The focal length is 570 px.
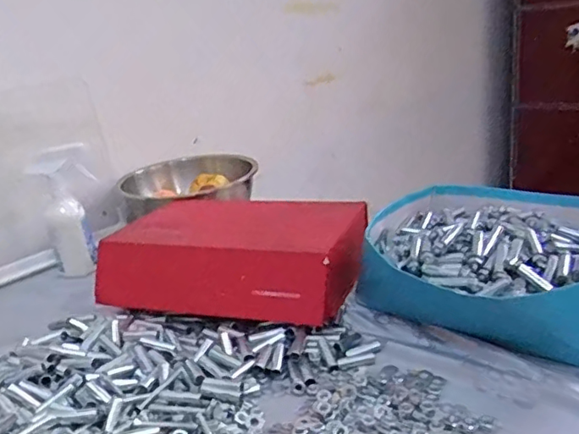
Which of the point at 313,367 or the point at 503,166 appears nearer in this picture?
the point at 313,367

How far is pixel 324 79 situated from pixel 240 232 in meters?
0.995

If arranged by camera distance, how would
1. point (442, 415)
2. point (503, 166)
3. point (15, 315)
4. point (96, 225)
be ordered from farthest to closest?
1. point (503, 166)
2. point (96, 225)
3. point (15, 315)
4. point (442, 415)

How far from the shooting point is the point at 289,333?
607 millimetres

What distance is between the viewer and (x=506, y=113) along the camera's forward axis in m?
2.184

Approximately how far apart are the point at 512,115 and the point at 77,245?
69.91 inches

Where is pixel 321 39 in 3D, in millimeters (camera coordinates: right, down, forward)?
(88, -482, 1583)

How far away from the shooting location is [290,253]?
63.4cm

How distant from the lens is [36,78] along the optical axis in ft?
3.158

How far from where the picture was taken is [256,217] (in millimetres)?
774

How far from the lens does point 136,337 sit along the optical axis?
24.78 inches

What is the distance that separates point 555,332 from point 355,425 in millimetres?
207

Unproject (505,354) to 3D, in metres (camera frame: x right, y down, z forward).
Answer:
(0.210, 0.133, 0.534)

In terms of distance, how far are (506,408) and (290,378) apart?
20.3 centimetres

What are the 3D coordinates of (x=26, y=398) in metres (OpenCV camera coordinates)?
(-0.244, 0.170, 0.529)

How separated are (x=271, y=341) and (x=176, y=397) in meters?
0.127

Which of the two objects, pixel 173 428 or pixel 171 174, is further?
pixel 171 174

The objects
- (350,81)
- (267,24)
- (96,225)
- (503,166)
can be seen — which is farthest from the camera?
(503,166)

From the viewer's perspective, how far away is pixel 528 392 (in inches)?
19.20

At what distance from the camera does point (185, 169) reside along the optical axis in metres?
1.039

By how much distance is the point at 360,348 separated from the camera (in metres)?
0.584

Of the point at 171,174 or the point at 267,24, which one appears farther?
the point at 267,24

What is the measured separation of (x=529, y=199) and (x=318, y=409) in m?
0.415
